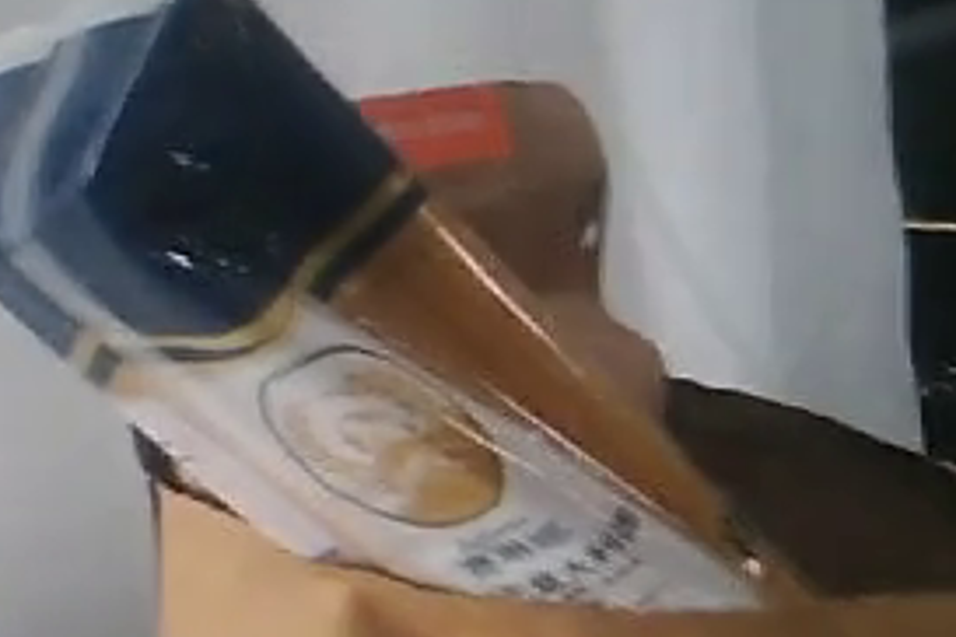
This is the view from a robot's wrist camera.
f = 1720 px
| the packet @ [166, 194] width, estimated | 2.4 in |
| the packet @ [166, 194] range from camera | 9.6 in |
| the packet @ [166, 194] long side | 4.8 in |
